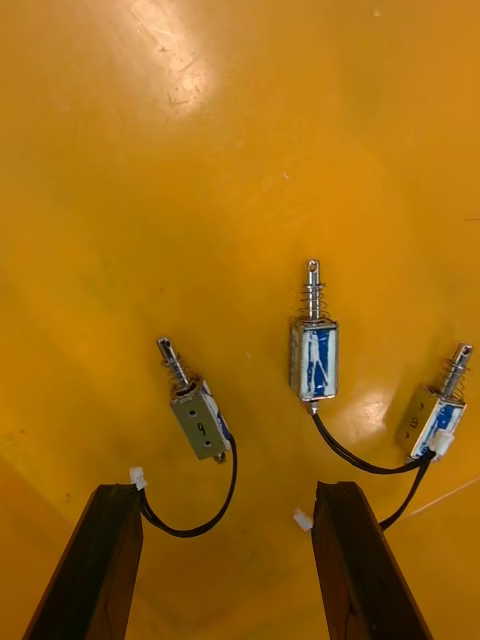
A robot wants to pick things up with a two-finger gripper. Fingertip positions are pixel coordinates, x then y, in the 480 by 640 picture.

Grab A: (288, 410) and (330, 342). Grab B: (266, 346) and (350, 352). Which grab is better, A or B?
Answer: B

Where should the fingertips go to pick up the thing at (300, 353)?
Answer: [[262, 337], [356, 332]]

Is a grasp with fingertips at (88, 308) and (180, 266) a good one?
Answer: No

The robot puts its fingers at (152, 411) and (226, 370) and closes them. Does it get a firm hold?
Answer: Yes

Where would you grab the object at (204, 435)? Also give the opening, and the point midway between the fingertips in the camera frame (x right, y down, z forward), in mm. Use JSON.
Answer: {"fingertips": [[149, 410], [233, 374]], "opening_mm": 38, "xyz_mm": [-16, 34, 161]}

